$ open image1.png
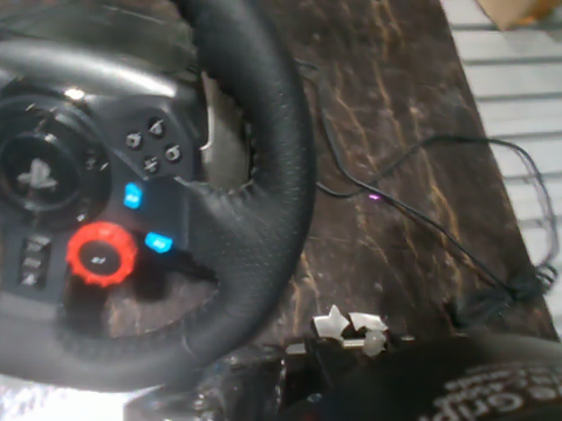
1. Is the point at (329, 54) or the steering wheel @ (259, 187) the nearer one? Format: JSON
{"result": "steering wheel @ (259, 187)"}
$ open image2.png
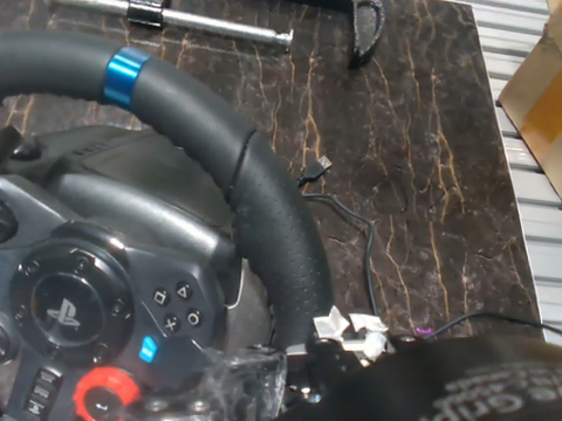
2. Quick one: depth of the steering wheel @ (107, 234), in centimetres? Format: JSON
{"result_cm": 27.0}
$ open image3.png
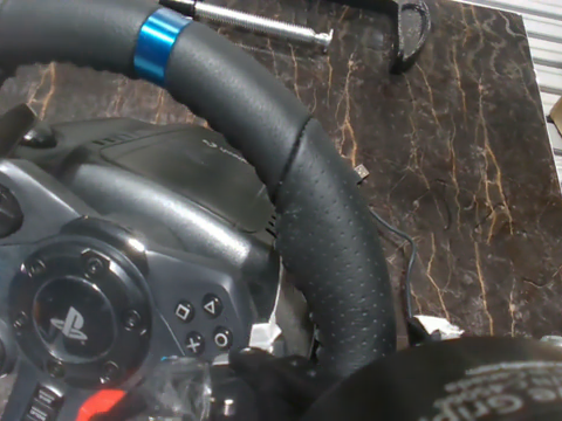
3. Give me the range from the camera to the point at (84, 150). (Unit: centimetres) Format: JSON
{"result_cm": 29.4}
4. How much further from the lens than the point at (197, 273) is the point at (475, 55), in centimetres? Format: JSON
{"result_cm": 41.9}
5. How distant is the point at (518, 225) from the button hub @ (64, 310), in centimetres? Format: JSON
{"result_cm": 43.9}
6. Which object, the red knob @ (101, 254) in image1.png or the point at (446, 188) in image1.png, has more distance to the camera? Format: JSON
{"result": "point at (446, 188) in image1.png"}
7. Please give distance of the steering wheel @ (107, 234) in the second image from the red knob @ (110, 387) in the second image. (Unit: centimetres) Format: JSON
{"result_cm": 8.0}
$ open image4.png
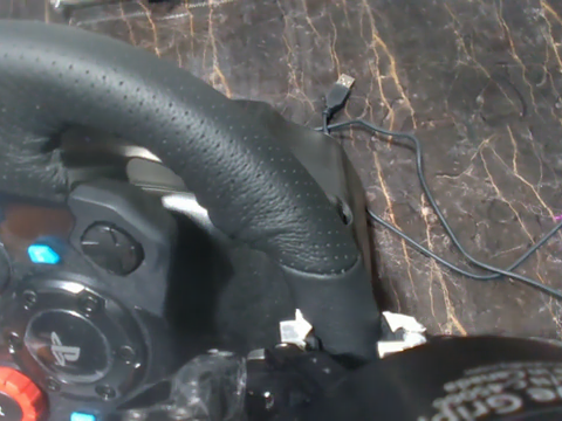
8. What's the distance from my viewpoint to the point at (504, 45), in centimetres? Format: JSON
{"result_cm": 47.6}
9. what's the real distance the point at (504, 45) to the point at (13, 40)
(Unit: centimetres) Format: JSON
{"result_cm": 42.7}
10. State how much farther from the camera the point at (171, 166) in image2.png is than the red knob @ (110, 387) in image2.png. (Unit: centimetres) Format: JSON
{"result_cm": 9.7}
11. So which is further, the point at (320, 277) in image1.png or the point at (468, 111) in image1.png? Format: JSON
{"result": "point at (468, 111) in image1.png"}
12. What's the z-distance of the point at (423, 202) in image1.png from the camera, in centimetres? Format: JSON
{"result_cm": 50.3}
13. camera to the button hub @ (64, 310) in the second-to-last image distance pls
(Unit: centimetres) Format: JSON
{"result_cm": 23.0}
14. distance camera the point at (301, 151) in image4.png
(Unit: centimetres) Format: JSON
{"result_cm": 36.4}
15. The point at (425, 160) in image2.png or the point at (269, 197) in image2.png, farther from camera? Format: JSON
{"result": "point at (425, 160) in image2.png"}
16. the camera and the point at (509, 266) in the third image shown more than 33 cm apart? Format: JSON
{"result": true}
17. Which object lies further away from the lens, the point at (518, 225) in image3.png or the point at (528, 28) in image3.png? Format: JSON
{"result": "point at (528, 28) in image3.png"}
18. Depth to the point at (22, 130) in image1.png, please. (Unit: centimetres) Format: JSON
{"result_cm": 25.3}
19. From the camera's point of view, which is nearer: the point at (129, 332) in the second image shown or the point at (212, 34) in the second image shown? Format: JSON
{"result": "point at (129, 332) in the second image shown"}
